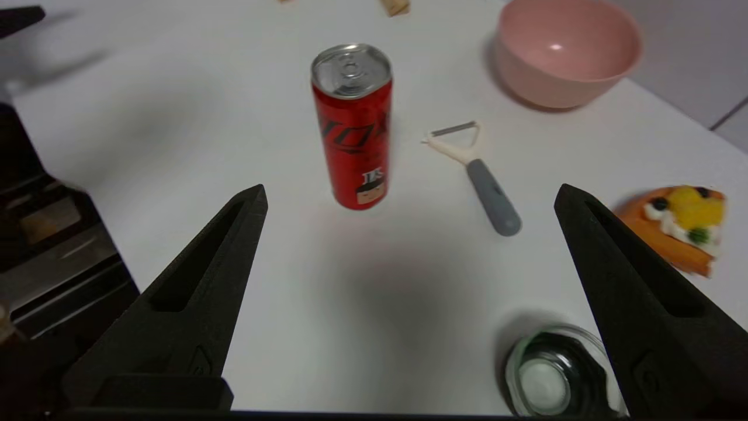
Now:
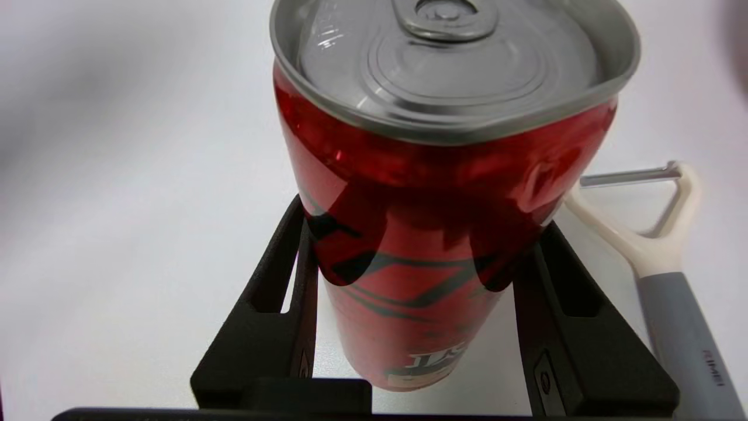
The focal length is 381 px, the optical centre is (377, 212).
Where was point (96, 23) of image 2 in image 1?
[138, 95]
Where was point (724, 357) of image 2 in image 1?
[508, 193]
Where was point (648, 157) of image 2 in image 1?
[462, 118]
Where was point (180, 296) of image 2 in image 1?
hidden
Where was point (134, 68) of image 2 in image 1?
[171, 115]
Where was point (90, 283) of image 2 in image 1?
[177, 226]
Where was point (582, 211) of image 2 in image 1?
[437, 145]
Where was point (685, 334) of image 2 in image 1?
[484, 180]
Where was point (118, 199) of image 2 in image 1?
[182, 182]
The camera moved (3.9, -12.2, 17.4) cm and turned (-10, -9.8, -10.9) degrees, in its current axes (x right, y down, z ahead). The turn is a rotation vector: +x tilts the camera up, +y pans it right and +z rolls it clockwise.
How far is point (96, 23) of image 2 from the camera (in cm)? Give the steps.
Match in image 1: (138, 95)
Lens distortion: small
Corrected for the turn = (138, 95) rotated by (10, 9.8, 10.9) degrees = (237, -7)
Disparity in x = 237 - 96 = 141 px
Pixels from centre = 237 - 377 = -140 px
Depth = (focal length * move right - pixels from centre * move ahead) / disparity = (381 * 3.9 - (-140) * 17.4) / 141 = (1485.9 - (-2436)) / 141 = 3921.9 / 141 = 27.8 cm
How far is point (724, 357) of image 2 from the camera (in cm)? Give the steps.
Match in image 1: (508, 193)
Lens distortion: small
Corrected for the turn = (508, 193) rotated by (10, 9.8, 10.9) degrees = (598, 156)
Disparity in y = 156 - 357 = -201 px
Pixels from centre = 156 - 212 = -56 px
Depth = (focal length * move down - pixels from centre * move ahead) / disparity = (381 * (-12.2) - (-56) * 17.4) / (-201) = (-4648.2 - (-974.4)) / (-201) = -3673.8 / (-201) = 18.3 cm
